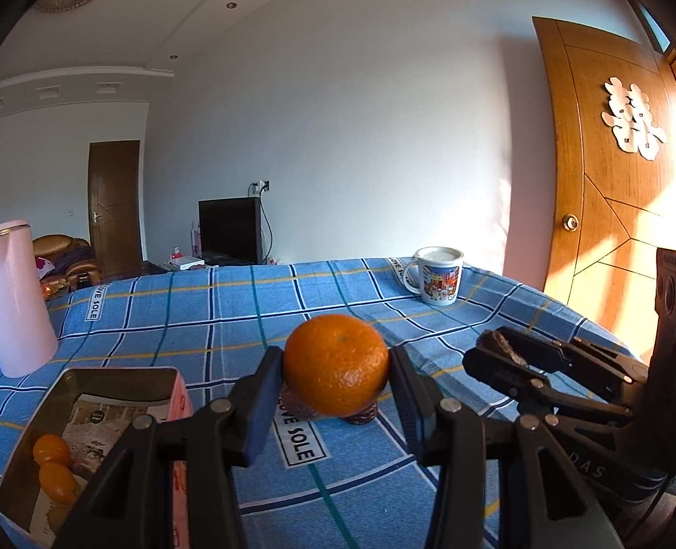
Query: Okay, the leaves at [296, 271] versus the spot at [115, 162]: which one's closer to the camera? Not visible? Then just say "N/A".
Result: N/A
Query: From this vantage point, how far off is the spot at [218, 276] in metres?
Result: 0.47
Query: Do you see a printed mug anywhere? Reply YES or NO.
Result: YES
